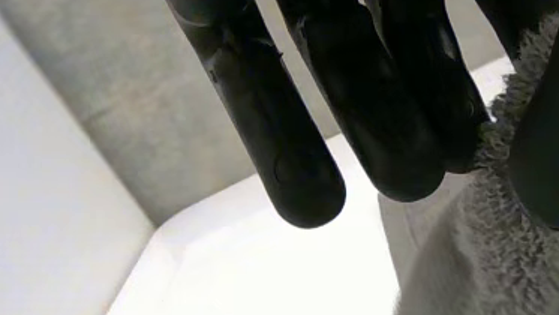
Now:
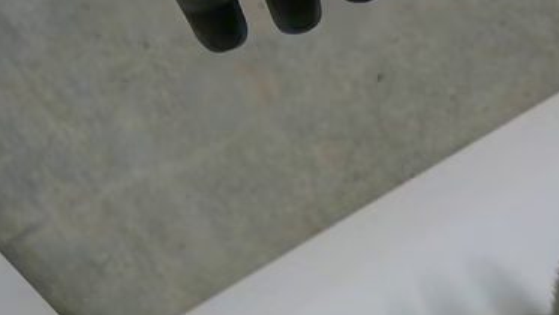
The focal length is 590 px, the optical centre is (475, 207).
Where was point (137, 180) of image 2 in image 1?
[187, 82]
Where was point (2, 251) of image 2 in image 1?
[79, 127]
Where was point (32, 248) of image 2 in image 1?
[102, 127]
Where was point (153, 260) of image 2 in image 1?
[194, 147]
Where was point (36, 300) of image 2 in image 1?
[105, 168]
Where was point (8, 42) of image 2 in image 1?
out of view
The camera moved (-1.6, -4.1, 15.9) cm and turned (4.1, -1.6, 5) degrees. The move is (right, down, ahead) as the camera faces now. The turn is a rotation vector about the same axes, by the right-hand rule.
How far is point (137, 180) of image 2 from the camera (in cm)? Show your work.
Match in image 1: (187, 82)
Lens distortion: small
Without the rotation = (187, 82) rotated by (-4.1, 1.6, -5) degrees = (202, 151)
Parallax in x = 202 - 137 = 65 px
Pixels from centre = 202 - 475 = -273 px
Depth = (focal length * move right - pixels from centre * move ahead) / parallax = (590 * (-1.6) - (-273) * 15.9) / 65 = (-944 - (-4340.7)) / 65 = 3396.7 / 65 = 52.3 cm
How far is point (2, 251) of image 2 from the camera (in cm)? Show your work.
Match in image 1: (79, 127)
Lens distortion: too large to triangulate
Depth by eye: about 50.6 cm
